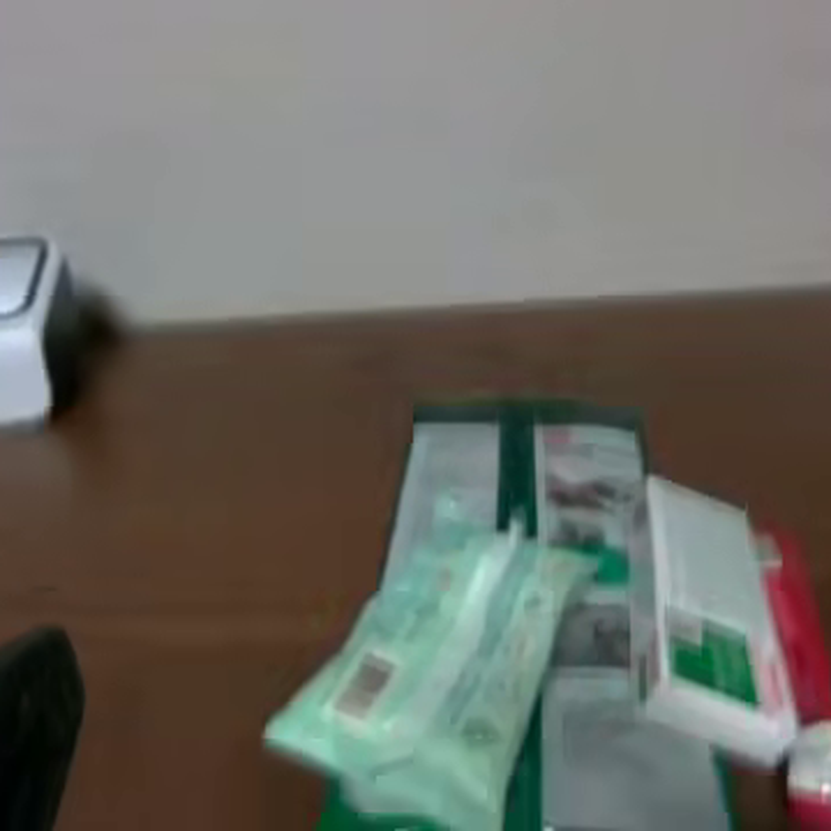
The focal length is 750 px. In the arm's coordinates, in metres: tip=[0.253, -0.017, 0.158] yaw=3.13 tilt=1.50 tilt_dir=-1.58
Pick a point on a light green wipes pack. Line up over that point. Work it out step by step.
Light green wipes pack: pixel (407, 716)
Going straight down, the gripper lands: below the picture
Error right in the picture ≈ -0.017 m
Error up in the picture ≈ 0.105 m
Picture right, in the arm's axes = (cos(yaw), sin(yaw)) = (cos(3.13), sin(3.13)) = (-1.000, 0.012)
Picture up, in the arm's axes = (-sin(yaw), cos(yaw)) = (-0.012, -1.000)
Move = error right × picture right + error up × picture up = -0.017 × (-1.000, 0.012) + 0.105 × (-0.012, -1.000) = (0.016, -0.105) m
Target = tip + move = (0.253, -0.017) + (0.016, -0.105) = (0.269, -0.122) m
Length of the move = √(0.016² + (-0.105)²) = 0.106 m
Lined up to begin with (within 0.02 m)? 0.106 ≥ 0.02, so no
